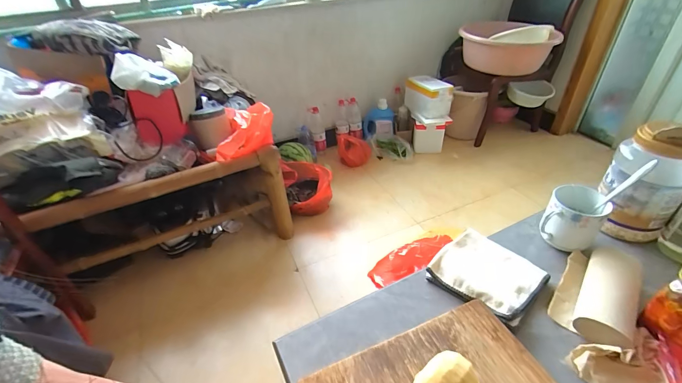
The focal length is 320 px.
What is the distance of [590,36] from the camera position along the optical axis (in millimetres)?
1825

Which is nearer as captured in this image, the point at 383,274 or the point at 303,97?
the point at 383,274

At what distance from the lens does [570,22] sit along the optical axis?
179.6 cm

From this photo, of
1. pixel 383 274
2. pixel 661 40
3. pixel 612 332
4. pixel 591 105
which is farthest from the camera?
pixel 591 105

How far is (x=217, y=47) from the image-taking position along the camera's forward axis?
1539 mm

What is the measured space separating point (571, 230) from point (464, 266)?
6.81 inches

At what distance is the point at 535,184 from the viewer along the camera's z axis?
157.7 cm

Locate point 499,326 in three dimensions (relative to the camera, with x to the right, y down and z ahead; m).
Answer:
(0.209, 0.179, 0.426)

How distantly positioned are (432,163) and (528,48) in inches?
28.42

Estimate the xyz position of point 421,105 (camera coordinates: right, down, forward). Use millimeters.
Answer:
(443, -475, 1775)

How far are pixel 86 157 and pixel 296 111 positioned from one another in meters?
1.00

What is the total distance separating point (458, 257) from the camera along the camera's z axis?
0.53m

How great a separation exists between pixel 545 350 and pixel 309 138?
154.9 centimetres

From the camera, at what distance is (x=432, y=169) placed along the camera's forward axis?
176.6cm

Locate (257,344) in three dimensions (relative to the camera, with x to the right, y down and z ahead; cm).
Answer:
(-30.6, 56.2, 118.3)

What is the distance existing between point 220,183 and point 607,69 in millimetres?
2208

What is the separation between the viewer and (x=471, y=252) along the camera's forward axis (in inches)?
21.15

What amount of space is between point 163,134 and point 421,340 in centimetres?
108.6

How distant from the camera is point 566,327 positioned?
1.444ft

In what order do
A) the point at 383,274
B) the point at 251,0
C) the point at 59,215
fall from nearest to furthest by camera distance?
the point at 383,274 → the point at 59,215 → the point at 251,0

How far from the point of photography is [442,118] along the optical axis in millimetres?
1769

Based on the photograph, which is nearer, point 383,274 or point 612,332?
point 612,332

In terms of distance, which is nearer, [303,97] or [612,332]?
[612,332]
